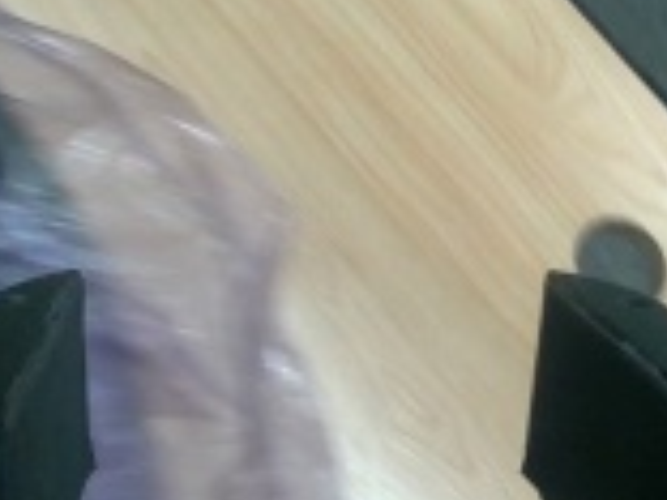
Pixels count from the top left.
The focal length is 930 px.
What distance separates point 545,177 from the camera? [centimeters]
48.9 centimeters
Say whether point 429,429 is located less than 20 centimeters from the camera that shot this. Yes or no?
no
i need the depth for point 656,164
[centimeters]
50.7 centimeters
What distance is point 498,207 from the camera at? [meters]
0.477 meters
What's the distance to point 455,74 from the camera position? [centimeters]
49.5 centimeters
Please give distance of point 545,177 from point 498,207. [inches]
1.3 inches
